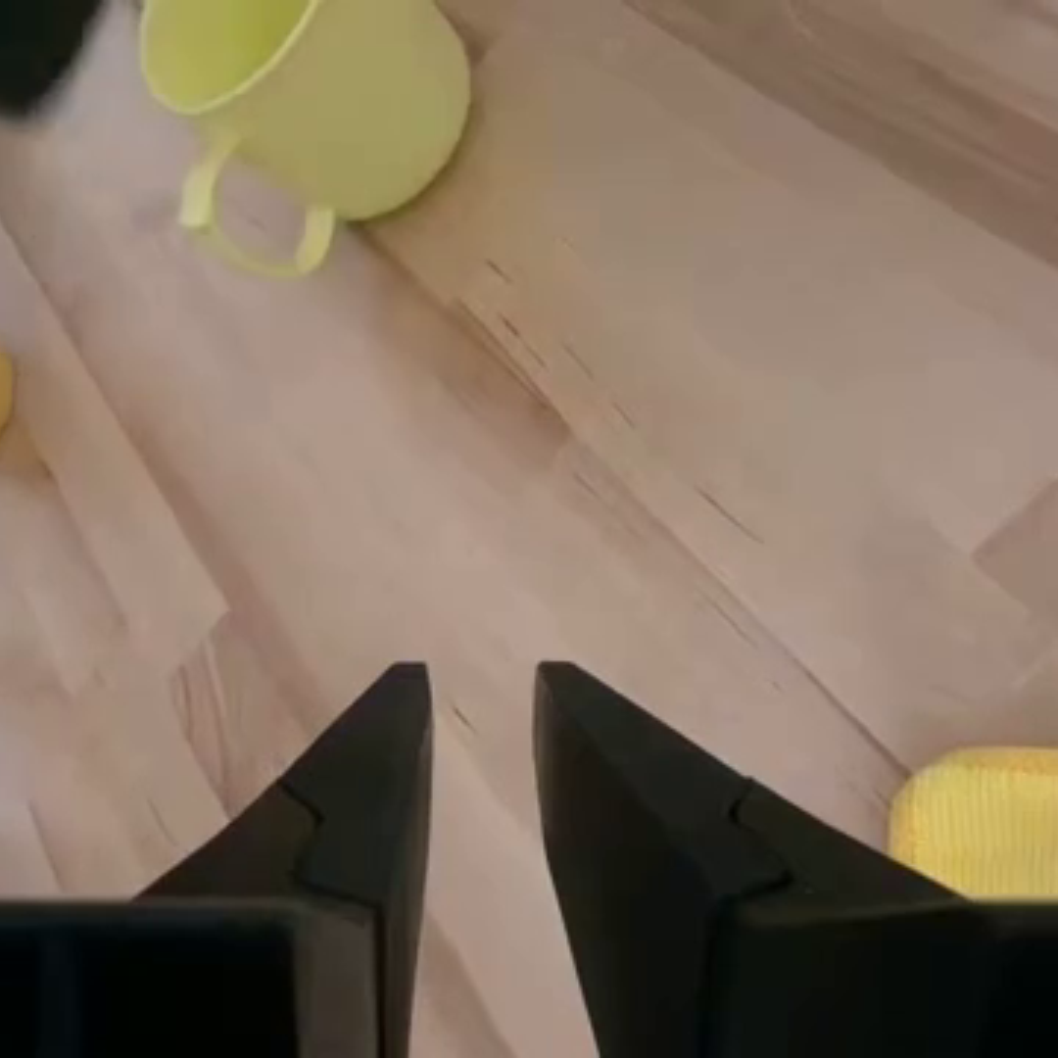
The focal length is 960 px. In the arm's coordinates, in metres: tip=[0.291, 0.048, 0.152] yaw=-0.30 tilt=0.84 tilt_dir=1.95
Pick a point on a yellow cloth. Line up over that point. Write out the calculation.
Yellow cloth: at (1030, 824)
Going straight down, the gripper lands at: (826, 748)
Gap right in the picture ≈ 0.043 m
Gap up in the picture ≈ -0.017 m
Picture right, in the arm's axes = (cos(yaw), sin(yaw)) = (cos(-0.30), sin(-0.30)) = (0.955, -0.296)
Picture up, in the arm's axes = (-sin(yaw), cos(yaw)) = (0.296, 0.955)
Move = gap right × picture right + gap up × picture up = 0.043 × (0.955, -0.296) + (-0.017) × (0.296, 0.955) = (0.036, -0.029) m
Goal = tip + move = (0.291, 0.048) + (0.036, -0.029) = (0.327, 0.019) m
Length of the move = √(0.036² + (-0.029)²) = 0.046 m
Lined up to begin with (within 0.02 m)? 0.046 ≥ 0.02, so no
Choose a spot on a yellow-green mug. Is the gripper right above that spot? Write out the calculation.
Yellow-green mug: at (315, 86)
Going straight down, the gripper lands at: (826, 748)
Gap right in the picture ≈ -0.110 m
Gap up in the picture ≈ 0.198 m
Picture right, in the arm's axes = (cos(yaw), sin(yaw)) = (cos(-0.30), sin(-0.30)) = (0.955, -0.296)
Picture up, in the arm's axes = (-sin(yaw), cos(yaw)) = (0.296, 0.955)
Move = gap right × picture right + gap up × picture up = -0.110 × (0.955, -0.296) + 0.198 × (0.296, 0.955) = (-0.046, 0.222) m
Goal = tip + move = (0.291, 0.048) + (-0.046, 0.222) = (0.245, 0.270) m
Length of the move = √((-0.046)² + 0.222²) = 0.227 m
Lined up (within 0.02 m)? 0.227 ≥ 0.02, so no
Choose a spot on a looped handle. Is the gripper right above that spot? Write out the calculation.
Looped handle: at (198, 186)
Going straight down, the gripper lands at: (826, 748)
Gap right in the picture ≈ -0.154 m
Gap up in the picture ≈ 0.177 m
Picture right, in the arm's axes = (cos(yaw), sin(yaw)) = (cos(-0.30), sin(-0.30)) = (0.955, -0.296)
Picture up, in the arm's axes = (-sin(yaw), cos(yaw)) = (0.296, 0.955)
Move = gap right × picture right + gap up × picture up = -0.154 × (0.955, -0.296) + 0.177 × (0.296, 0.955) = (-0.095, 0.215) m
Goal = tip + move = (0.291, 0.048) + (-0.095, 0.215) = (0.196, 0.263) m
Length of the move = √((-0.095)² + 0.215²) = 0.235 m
Lined up (within 0.02 m)? 0.235 ≥ 0.02, so no
